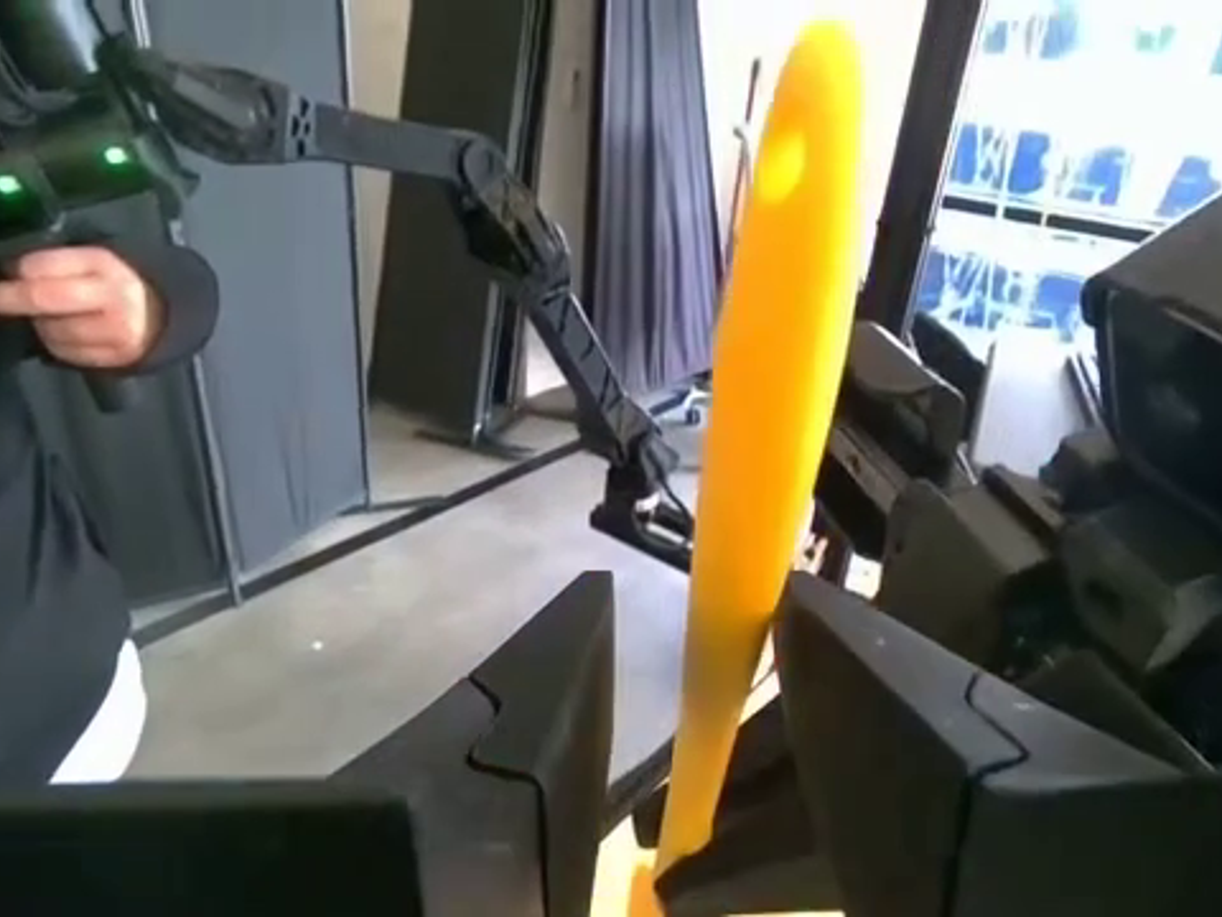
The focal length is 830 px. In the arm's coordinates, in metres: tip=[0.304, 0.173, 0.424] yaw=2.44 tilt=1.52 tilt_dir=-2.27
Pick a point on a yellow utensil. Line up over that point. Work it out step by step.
Yellow utensil: at (759, 436)
Going straight down, the gripper lands at: (700, 637)
Gap right in the image ≈ 0.002 m
Gap up in the image ≈ -0.010 m (measured parallel to the ground, though from here the point appears above the landing spot)
Image right, in the arm's axes = (cos(yaw), sin(yaw)) = (cos(2.44), sin(2.44)) = (-0.764, 0.645)
Image up, in the arm's axes = (-sin(yaw), cos(yaw)) = (-0.645, -0.764)
Move = gap right × image right + gap up × image up = 0.002 × (-0.764, 0.645) + (-0.010) × (-0.645, -0.764) = (0.005, 0.009) m
Target = tip + move = (0.304, 0.173) + (0.005, 0.009) = (0.309, 0.182) m
Length of the move = √(0.005² + 0.009²) = 0.010 m
Lined up before the move (within 0.02 m)? 0.010 < 0.02, so yes
